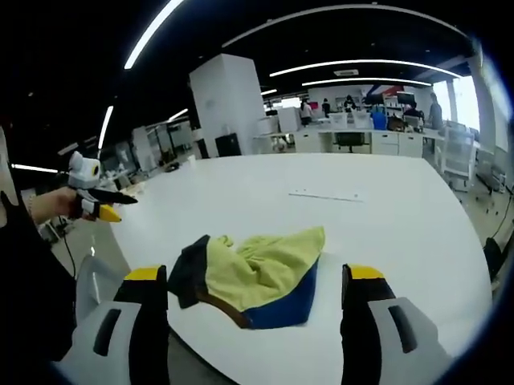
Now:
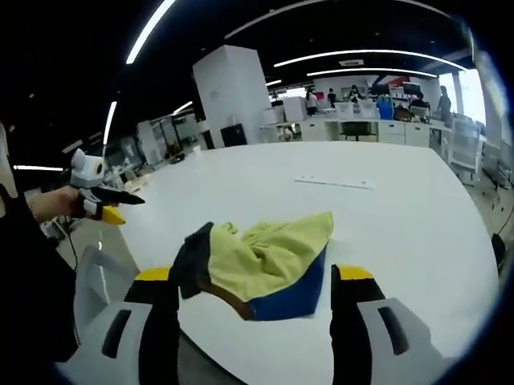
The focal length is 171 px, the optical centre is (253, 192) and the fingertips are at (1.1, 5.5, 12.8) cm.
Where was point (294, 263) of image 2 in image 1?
[287, 275]
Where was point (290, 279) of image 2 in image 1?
[283, 290]
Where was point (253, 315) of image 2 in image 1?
[249, 324]
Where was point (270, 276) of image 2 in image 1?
[265, 287]
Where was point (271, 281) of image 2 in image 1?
[266, 292]
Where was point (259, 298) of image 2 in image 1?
[254, 308]
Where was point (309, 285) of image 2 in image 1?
[301, 297]
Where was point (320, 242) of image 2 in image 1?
[312, 255]
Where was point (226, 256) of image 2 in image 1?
[223, 269]
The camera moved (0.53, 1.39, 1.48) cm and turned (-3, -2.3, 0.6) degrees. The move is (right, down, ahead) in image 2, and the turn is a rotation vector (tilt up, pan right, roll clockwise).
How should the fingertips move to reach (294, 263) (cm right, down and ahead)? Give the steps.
Match in image 1: (287, 275)
Lens distortion: small
Without the rotation = (287, 275) rotated by (3, 2.3, -0.6) degrees = (294, 264)
Shift in y = 264 - 263 = 1 px, too small to triangulate
Depth ≈ 27.9 cm
Right of the camera ≈ 7.2 cm
Down from the camera ≈ 12.6 cm
From the fingertips = (right, down, depth) - fingertips = (7.2, 12.6, 27.9) - (1.1, 5.5, 12.8) = (6.1, 7.1, 15.1) cm
Would closing now pinch that exact spot? no
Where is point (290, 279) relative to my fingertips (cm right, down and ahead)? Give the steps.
Match in image 1: (283, 290)
Lens distortion: too large to triangulate
Depth ≈ 26.4 cm
Right of the camera ≈ 6.4 cm
Down from the camera ≈ 15.1 cm
From the fingertips = (right, down, depth) - fingertips = (6.4, 15.1, 26.4) - (1.1, 5.5, 12.8) = (5.3, 9.6, 13.6) cm
Would closing now pinch that exact spot? no
